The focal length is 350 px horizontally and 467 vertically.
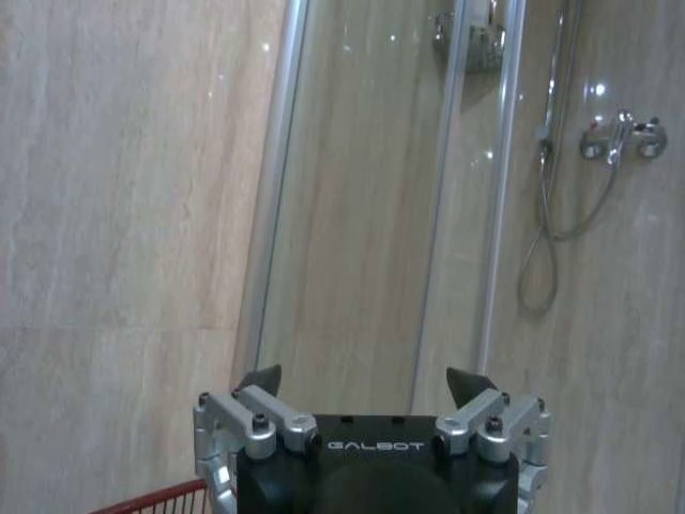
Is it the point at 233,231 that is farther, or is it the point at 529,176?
the point at 529,176

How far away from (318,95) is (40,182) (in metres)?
0.48

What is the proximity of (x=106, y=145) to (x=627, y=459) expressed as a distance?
132.9 centimetres

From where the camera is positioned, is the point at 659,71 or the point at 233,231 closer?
the point at 233,231

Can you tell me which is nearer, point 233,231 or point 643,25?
point 233,231

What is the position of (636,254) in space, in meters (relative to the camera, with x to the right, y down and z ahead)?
(0.830, -0.014, 1.001)

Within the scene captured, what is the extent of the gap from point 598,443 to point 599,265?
38.9 centimetres

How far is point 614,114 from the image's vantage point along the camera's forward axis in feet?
3.52

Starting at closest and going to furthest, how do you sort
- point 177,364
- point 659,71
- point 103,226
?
point 103,226
point 177,364
point 659,71

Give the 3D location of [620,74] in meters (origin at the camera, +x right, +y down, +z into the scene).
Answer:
(0.845, -0.432, 1.081)

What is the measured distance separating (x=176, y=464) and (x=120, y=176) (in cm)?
39.6

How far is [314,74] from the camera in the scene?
0.74 meters

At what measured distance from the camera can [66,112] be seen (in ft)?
1.55

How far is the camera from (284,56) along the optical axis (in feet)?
2.38

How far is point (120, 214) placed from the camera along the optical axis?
534 mm

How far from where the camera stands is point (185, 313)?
62.9 cm

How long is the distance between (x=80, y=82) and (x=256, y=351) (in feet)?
1.43

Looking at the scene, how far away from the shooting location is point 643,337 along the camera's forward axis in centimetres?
97.2

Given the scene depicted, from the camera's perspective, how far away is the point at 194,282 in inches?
25.00

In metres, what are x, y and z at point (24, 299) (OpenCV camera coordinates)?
(-0.425, 0.038, 0.462)

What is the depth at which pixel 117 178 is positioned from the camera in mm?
525

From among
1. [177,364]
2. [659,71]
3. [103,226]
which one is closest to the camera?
[103,226]

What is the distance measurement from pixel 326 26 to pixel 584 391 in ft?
3.42
